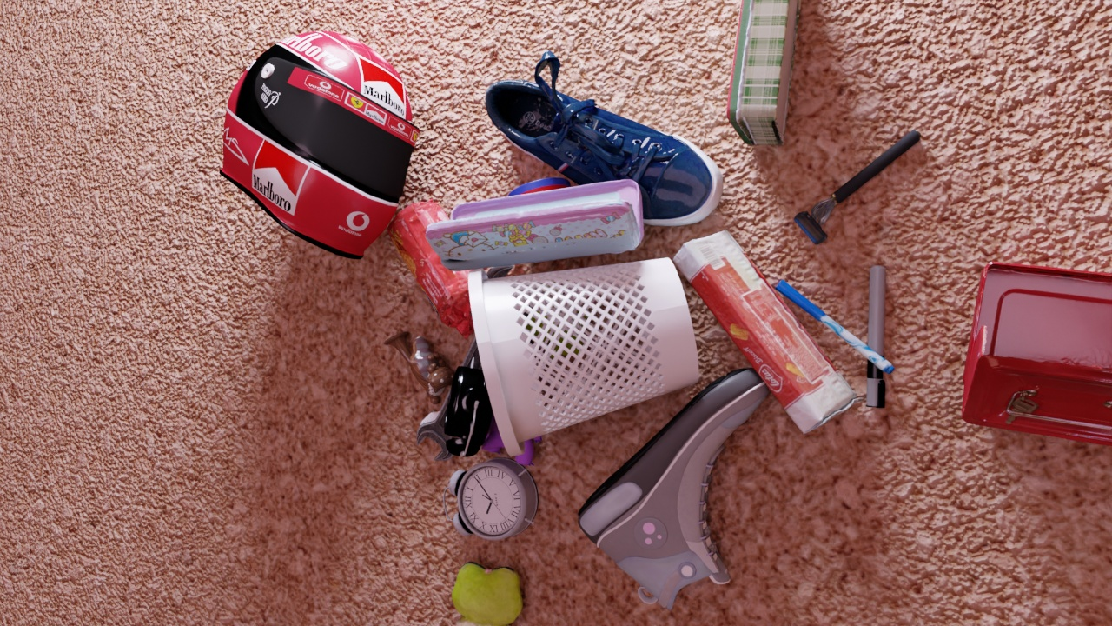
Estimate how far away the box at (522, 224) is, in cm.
81.6
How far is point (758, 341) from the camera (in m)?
0.788
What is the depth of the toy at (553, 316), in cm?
92.7
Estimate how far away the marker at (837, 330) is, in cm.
80.1
